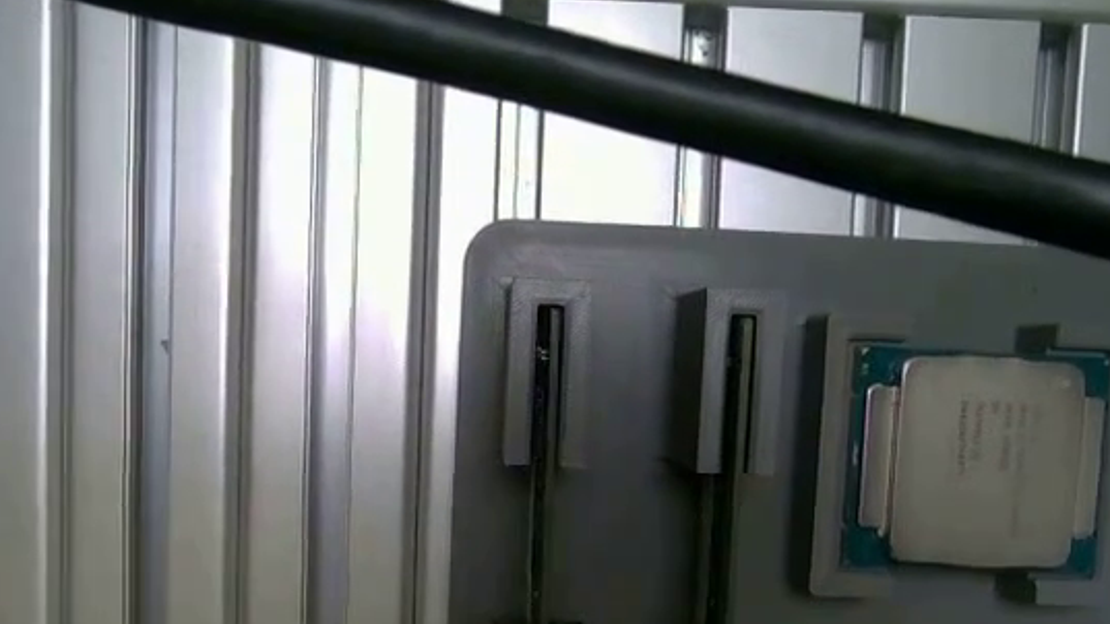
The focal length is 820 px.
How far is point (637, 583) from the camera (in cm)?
17.5
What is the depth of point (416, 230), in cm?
18.0
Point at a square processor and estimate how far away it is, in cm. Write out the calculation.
Location: (974, 449)
Edge pixels: (848, 454), (1099, 464)
Span in pixels = sqrt((1099 - 848)^2 + (464 - 454)^2) = 251 px
Actual span ≈ 5.2 cm
Depth = focal length * actual span / span in pixels = 820 * 5.2 / 251 = 17.0 cm
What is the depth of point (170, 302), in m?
0.18
